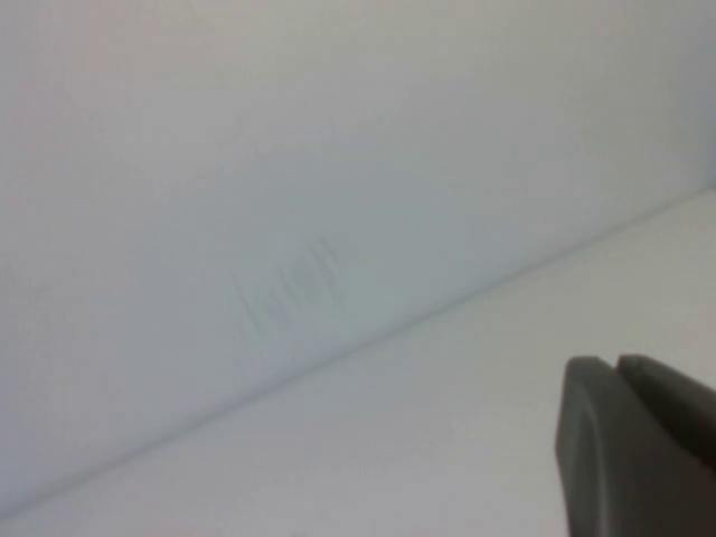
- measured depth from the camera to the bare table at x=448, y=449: 0.524 metres
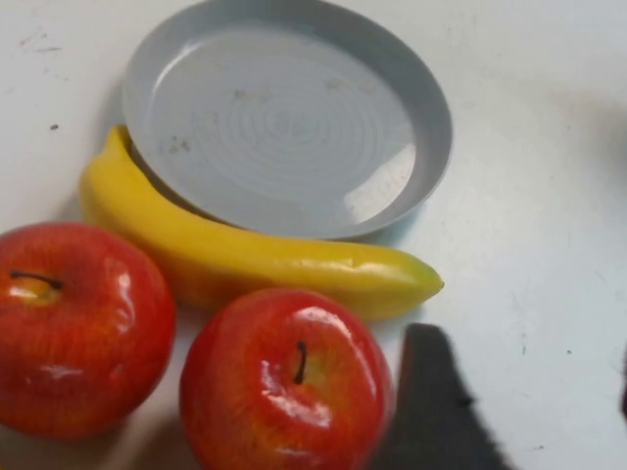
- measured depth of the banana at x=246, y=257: 0.256 metres
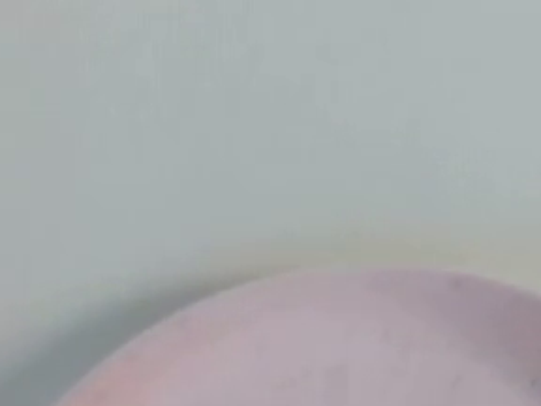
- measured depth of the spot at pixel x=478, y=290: 0.242 metres
